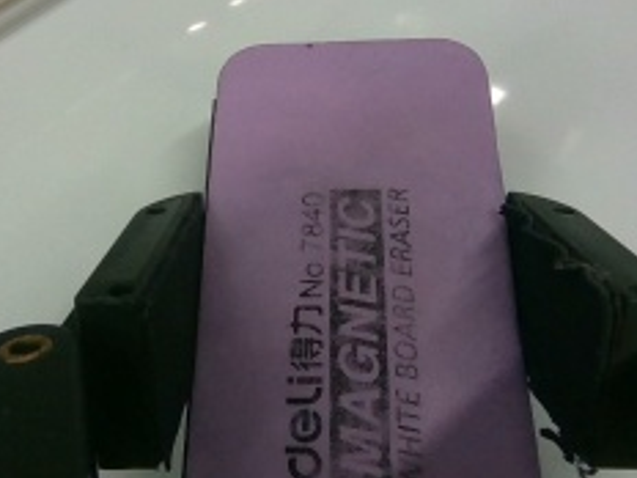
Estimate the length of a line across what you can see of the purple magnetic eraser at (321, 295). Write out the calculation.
Actual size ≈ 4.5 cm
Edge pixels: (201, 295), (512, 295)
Size in the image = 512 − 201 = 311 px
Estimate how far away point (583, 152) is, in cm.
13.3
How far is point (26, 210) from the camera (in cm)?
14.2
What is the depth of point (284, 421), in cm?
7.8
